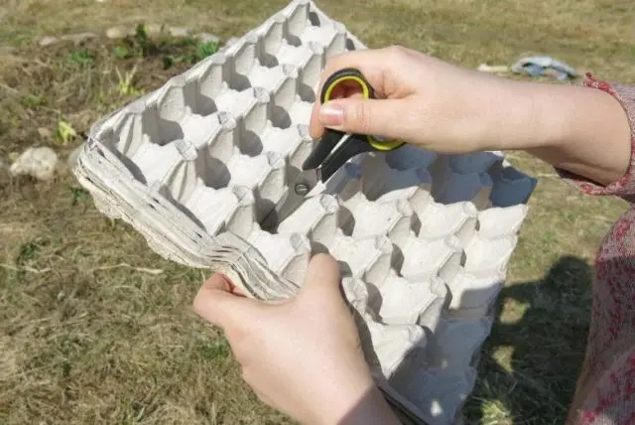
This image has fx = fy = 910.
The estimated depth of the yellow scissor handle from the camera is 72.4 centimeters.
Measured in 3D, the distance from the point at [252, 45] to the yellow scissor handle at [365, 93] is 21.3 centimeters.
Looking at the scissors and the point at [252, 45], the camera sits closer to the scissors.
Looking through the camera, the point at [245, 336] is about 67.9 centimeters away.
